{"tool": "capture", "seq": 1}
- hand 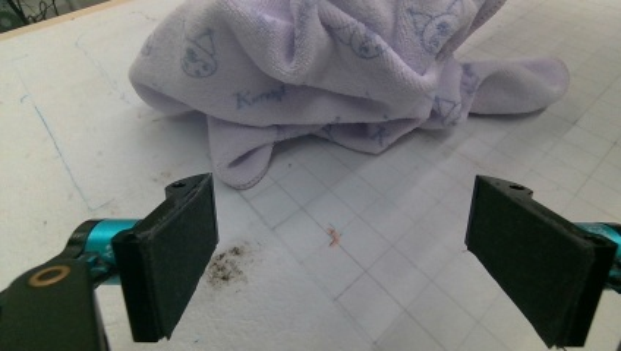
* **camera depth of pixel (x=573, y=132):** 207 mm
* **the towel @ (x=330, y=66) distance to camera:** 156 mm
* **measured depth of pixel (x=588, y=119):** 215 mm
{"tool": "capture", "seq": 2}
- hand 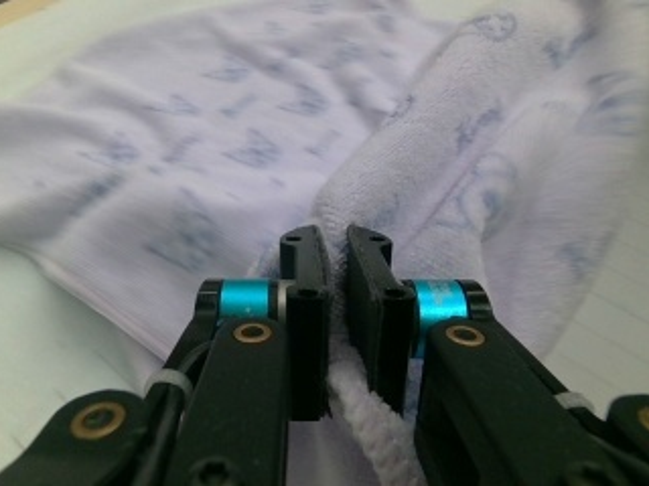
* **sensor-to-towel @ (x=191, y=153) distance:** 242 mm
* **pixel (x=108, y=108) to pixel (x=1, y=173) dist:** 72 mm
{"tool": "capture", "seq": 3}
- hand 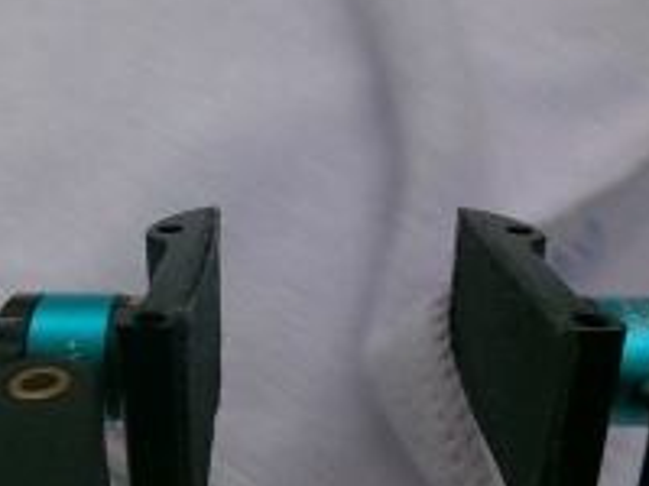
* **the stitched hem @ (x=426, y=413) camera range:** 115 mm
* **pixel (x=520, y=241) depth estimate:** 98 mm
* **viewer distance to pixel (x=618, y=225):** 165 mm
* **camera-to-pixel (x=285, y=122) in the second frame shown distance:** 265 mm
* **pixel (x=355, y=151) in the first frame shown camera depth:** 199 mm
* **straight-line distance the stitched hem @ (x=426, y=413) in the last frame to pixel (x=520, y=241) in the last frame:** 34 mm
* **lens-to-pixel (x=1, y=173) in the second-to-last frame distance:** 220 mm
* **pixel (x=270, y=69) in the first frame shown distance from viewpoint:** 149 mm
